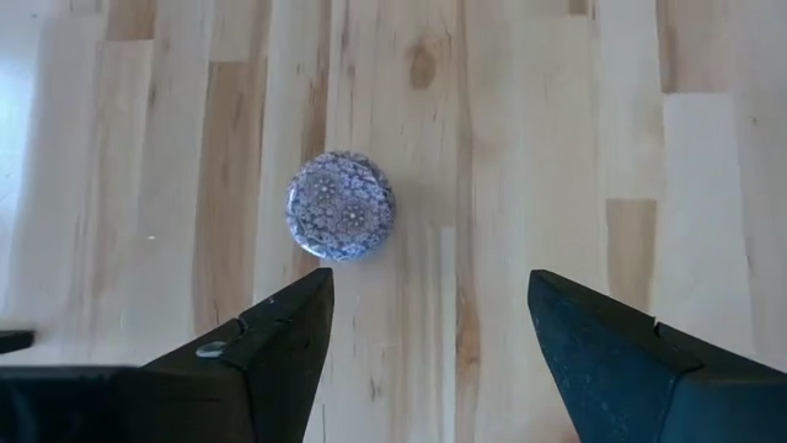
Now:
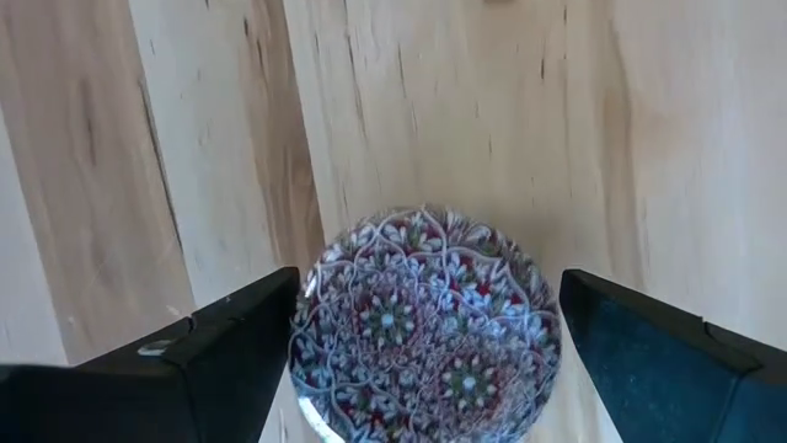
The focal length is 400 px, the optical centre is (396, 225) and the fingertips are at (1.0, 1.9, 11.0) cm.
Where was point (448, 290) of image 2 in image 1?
[347, 178]
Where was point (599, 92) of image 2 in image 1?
[459, 131]
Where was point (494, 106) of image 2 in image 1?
[410, 129]
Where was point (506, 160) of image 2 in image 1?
[412, 152]
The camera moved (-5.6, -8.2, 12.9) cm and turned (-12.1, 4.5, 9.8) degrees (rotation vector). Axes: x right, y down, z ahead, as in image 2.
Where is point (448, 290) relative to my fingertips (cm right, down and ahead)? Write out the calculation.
Match in image 1: (347, 178)
Lens distortion: small
Corrected for the turn = (347, 178) rotated by (12.1, -4.5, -9.8) degrees = (296, 101)
Parallax in y = 101 - 290 = -189 px
Pixels from centre = 101 - 225 = -124 px
Depth = (focal length * move down - pixels from centre * move ahead) / parallax = (400 * (-8.2) - (-124) * 12.9) / (-189) = (-3280 - (-1599.6)) / (-189) = -1680.4 / (-189) = 8.9 cm
Right of the camera = (x - centre x) * depth / focal length = (448 - 396) * 8.9 / 400 = 1.2 cm
Down from the camera = (y - centre y) * depth / focal length = (290 - 225) * 8.9 / 400 = 1.4 cm
Offset = (right, down, depth) - fingertips = (1.2, 1.4, 8.9) - (1.0, 1.9, 11.0) = (0.2, -0.5, -2.1) cm
Would closing now pinch that exact spot? maybe
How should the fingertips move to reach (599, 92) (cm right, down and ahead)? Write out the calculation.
Match in image 1: (459, 131)
Lens distortion: small
Corrected for the turn = (459, 131) rotated by (12.1, -4.5, -9.8) degrees = (405, 30)
Parallax in x = 405 - 599 = -194 px
Pixels from centre = 405 - 396 = 9 px
Depth = (focal length * move right - pixels from centre * move ahead) / parallax = (400 * (-5.6) - 9 * 12.9) / (-194) = (-2240 - 116.1) / (-194) = -2356.1 / (-194) = 12.1 cm
Right of the camera = (x - centre x) * depth / focal length = (599 - 396) * 12.1 / 400 = 6.1 cm
Down from the camera = (y - centre y) * depth / focal length = (92 - 225) * 12.1 / 400 = -4.0 cm
Offset = (right, down, depth) - fingertips = (6.1, -4.0, 12.1) - (1.0, 1.9, 11.0) = (5.1, -5.9, 1.1) cm
Would closing now pinch that exact spot? no
